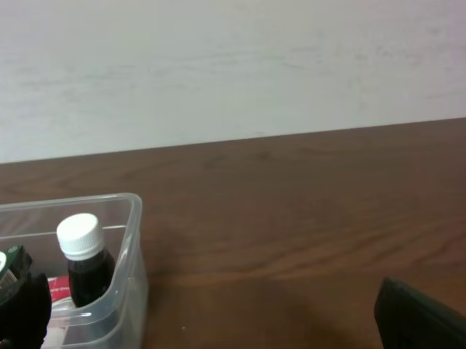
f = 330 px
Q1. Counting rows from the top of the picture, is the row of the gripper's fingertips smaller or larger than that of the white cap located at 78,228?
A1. larger

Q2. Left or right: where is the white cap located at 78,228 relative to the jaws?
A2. left

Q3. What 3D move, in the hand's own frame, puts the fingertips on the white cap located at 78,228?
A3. 92 millimeters left, 51 millimeters down, 118 millimeters forward

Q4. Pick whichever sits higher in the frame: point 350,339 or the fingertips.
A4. the fingertips

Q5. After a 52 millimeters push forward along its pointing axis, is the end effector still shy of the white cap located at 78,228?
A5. yes

